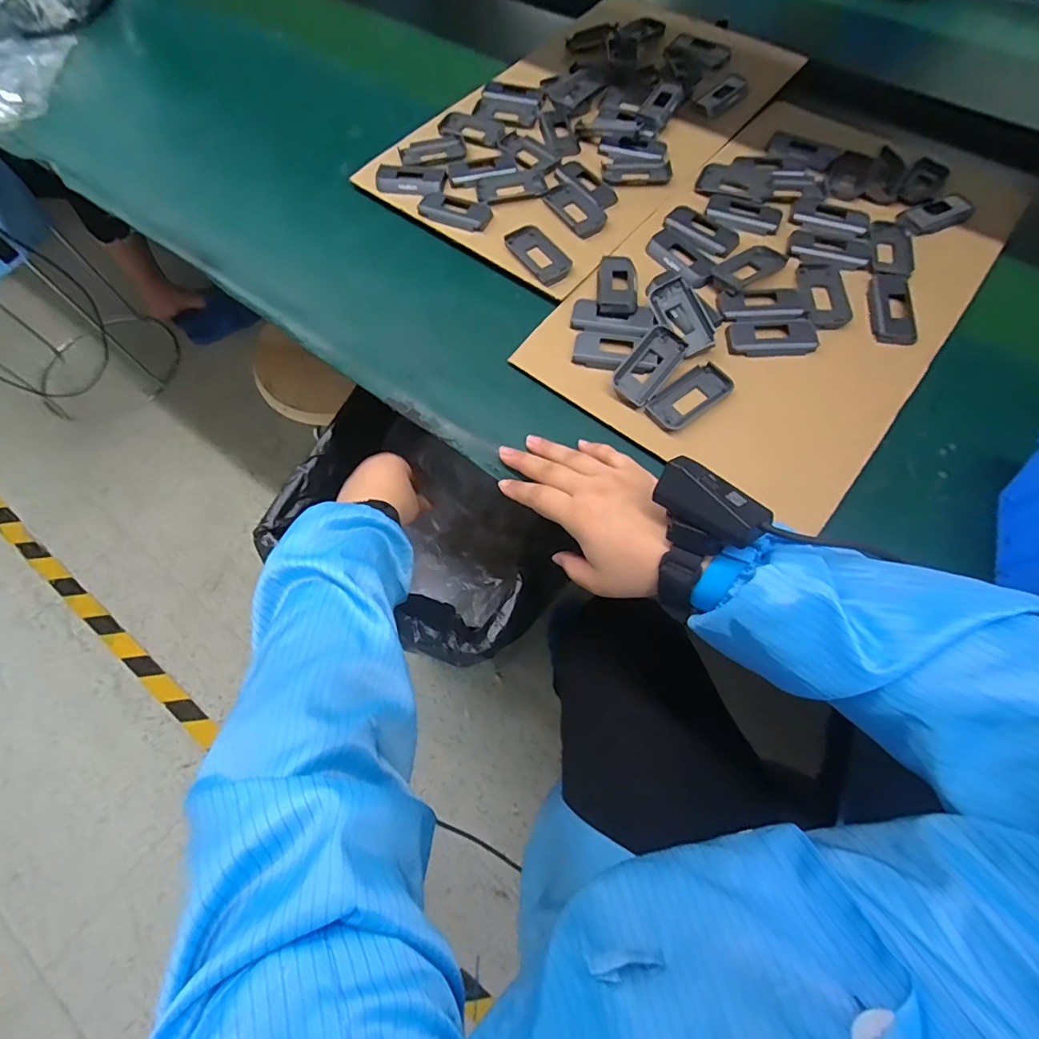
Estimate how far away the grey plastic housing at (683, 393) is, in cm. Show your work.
Edges: (654, 423), (723, 372)
Real span ≈ 7.4 cm
Apparent span = √((723 − 654)² + (423 − 372)²) = 86 px
Focal length ≈ 490 px
Depth = focal length × real span ÷ apparent span = 490 × 7.4 ÷ 86 = 42.2 cm
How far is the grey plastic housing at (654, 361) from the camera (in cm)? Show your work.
Edges: (676, 334), (620, 400)
Real span ≈ 7.6 cm
Apparent span = √((676 − 620)² + (400 − 334)²) = 87 px
Depth = focal length × real span ÷ apparent span = 490 × 7.6 ÷ 87 = 42.8 cm
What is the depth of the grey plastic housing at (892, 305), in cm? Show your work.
Edges: (887, 273), (896, 345)
Real span ≈ 6.8 cm
Apparent span = √((896 − 887)² + (345 − 273)²) = 73 px
Depth = focal length × real span ÷ apparent span = 490 × 6.8 ÷ 73 = 45.6 cm
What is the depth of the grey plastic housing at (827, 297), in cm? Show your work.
Edges: (814, 264), (833, 330)
Real span ≈ 6.5 cm
Apparent span = √((833 − 814)² + (330 − 264)²) = 69 px
Depth = focal length × real span ÷ apparent span = 490 × 6.5 ÷ 69 = 46.2 cm
